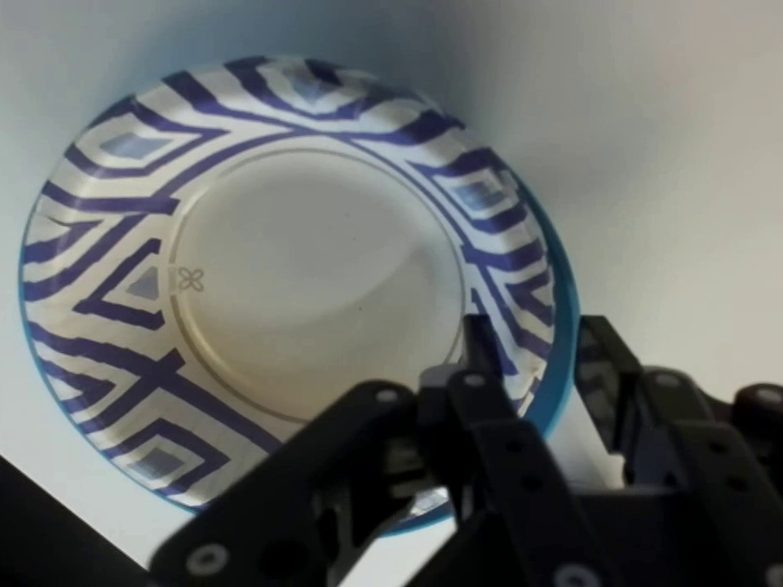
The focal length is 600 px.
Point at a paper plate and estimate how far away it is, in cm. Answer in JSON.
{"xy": [279, 222], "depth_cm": 20.0}
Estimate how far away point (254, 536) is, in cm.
8.4
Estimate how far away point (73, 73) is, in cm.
21.2
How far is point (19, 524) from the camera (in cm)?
68.6
